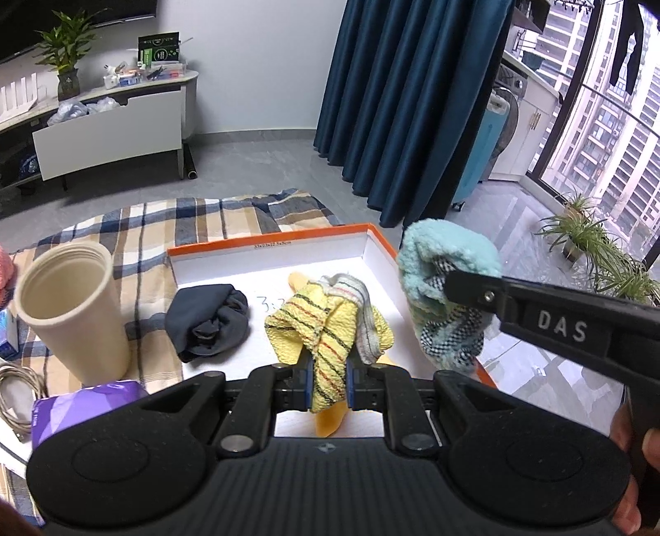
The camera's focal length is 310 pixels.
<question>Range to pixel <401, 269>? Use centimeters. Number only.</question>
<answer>20.5</answer>
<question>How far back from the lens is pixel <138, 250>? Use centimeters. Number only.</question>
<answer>32.8</answer>
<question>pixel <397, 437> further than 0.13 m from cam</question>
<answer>No.</answer>
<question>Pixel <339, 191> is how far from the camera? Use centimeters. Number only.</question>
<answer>132.3</answer>
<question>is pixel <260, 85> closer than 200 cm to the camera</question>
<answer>Yes.</answer>
